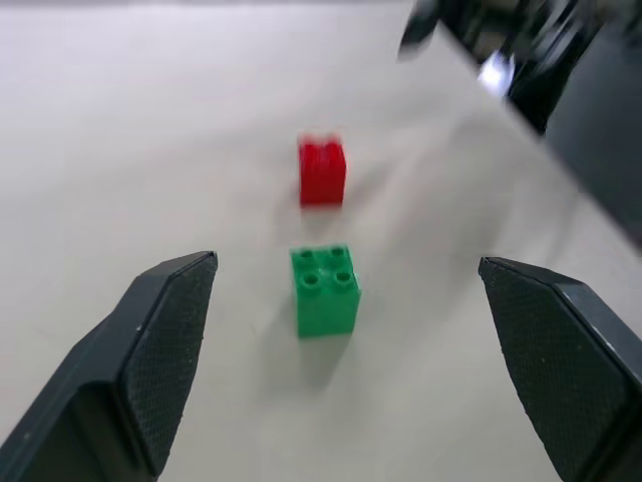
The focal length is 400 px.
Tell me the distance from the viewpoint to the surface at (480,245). about 10.1in
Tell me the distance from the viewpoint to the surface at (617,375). about 2.3in
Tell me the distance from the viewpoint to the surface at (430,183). about 11.7in
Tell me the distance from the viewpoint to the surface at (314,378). about 7.6in
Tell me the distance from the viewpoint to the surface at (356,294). about 7.2in
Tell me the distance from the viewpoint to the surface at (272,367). about 7.7in
